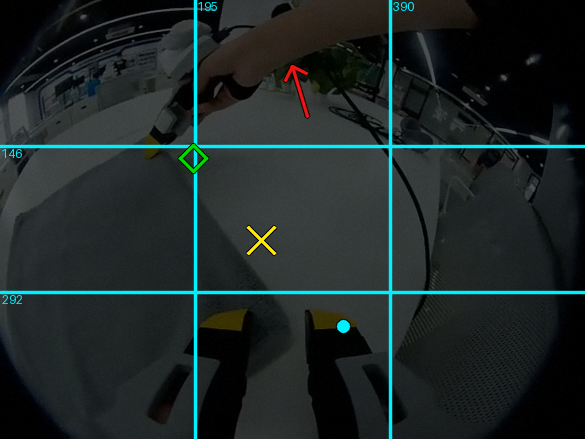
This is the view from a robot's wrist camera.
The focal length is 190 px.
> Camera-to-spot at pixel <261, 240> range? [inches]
6.9 in
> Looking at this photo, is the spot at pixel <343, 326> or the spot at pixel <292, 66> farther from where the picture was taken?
the spot at pixel <292, 66>
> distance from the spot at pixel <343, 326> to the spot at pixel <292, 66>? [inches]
30.0 in
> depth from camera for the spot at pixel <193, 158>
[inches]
9.8 in
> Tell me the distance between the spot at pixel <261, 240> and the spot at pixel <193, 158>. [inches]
6.8 in
